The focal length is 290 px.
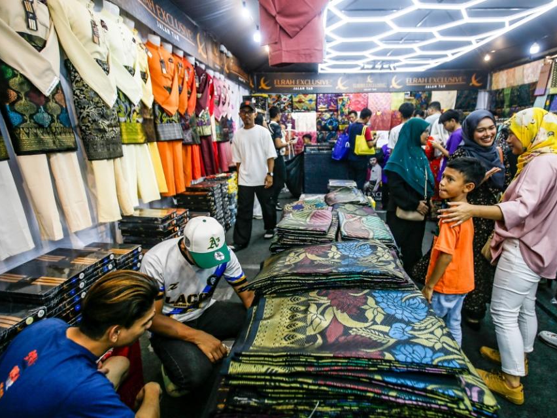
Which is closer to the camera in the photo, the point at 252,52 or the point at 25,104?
the point at 25,104

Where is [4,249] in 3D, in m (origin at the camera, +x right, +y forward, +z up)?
(-1.35, 1.42, -0.20)

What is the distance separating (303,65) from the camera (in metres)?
7.03

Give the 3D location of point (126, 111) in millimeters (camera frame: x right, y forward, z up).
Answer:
(-1178, 2224, 755)

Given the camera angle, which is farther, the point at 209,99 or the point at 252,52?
the point at 252,52

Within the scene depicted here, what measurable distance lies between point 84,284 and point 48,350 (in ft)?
2.68

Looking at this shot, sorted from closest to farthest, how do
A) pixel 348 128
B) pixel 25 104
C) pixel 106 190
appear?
pixel 25 104, pixel 106 190, pixel 348 128

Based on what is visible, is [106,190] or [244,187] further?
[244,187]

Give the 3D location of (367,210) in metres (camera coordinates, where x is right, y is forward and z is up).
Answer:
(0.59, 1.91, -0.01)

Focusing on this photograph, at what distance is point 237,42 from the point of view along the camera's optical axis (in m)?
4.97

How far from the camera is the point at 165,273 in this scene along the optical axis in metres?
1.51

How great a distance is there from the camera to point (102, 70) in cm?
186

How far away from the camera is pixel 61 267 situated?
1.65 m

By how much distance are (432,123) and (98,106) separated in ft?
14.3

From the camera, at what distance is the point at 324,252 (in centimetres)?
117

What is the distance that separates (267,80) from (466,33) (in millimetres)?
4472

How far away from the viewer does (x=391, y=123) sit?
314 inches

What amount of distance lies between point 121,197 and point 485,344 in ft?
9.39

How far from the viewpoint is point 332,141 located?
725 centimetres

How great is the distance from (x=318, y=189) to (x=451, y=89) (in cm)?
549

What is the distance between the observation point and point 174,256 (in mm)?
1542

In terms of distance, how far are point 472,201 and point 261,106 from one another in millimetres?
5105

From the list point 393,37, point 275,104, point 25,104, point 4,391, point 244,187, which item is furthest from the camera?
point 275,104
